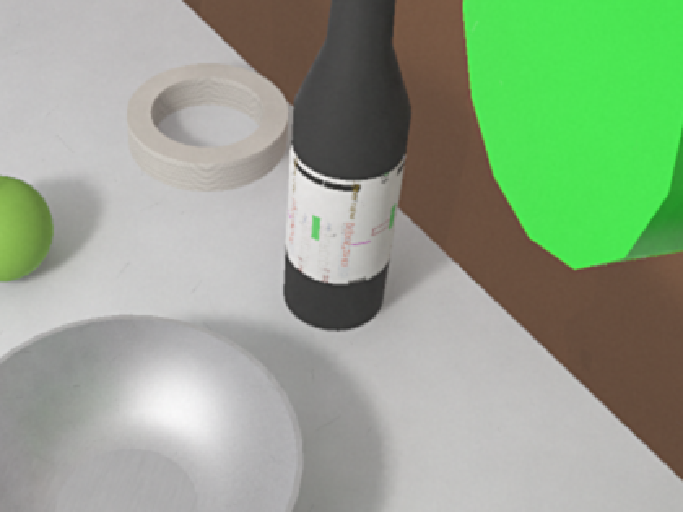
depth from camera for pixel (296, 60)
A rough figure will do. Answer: From the lens, pixel (296, 60) is about 1404 mm away.
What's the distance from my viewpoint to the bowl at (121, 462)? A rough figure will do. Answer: The range from the camera to the bowl at (121, 462) is 567 mm.
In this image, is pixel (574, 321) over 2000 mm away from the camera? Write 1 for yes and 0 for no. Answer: 0
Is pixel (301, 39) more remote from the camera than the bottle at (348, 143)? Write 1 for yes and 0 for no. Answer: 1
